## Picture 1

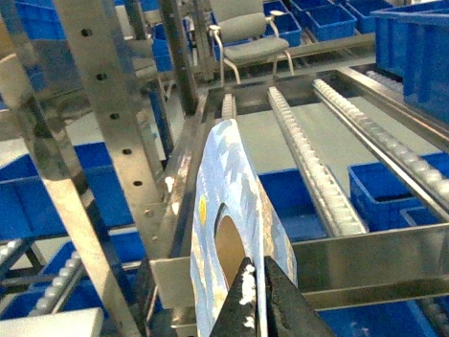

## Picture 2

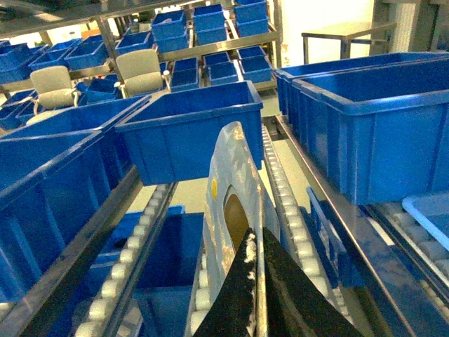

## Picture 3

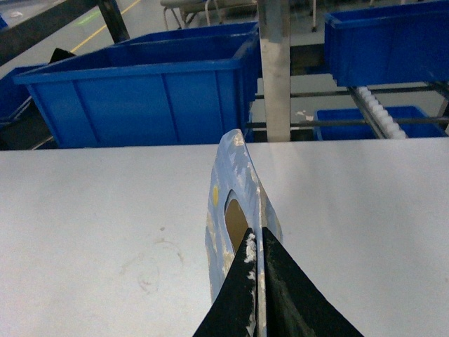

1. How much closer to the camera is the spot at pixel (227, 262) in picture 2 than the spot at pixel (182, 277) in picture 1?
0.291 meters
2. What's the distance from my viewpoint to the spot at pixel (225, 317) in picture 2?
About 0.062 meters
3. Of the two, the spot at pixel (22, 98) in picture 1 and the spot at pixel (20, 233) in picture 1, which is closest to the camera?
The spot at pixel (22, 98) in picture 1
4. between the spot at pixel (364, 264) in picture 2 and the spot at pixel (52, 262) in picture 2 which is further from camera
The spot at pixel (52, 262) in picture 2
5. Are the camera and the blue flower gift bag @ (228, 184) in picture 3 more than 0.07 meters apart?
Yes
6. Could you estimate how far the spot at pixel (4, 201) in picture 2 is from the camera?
About 0.370 meters
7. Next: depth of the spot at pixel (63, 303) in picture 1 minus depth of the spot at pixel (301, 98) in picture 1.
About -0.438 meters
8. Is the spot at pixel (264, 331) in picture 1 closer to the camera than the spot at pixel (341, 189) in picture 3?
Yes
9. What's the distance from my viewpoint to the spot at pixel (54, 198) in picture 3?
About 0.456 meters
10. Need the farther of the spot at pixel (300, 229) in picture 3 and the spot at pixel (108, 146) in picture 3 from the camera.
The spot at pixel (108, 146) in picture 3
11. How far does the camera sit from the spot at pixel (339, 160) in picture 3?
About 0.418 meters
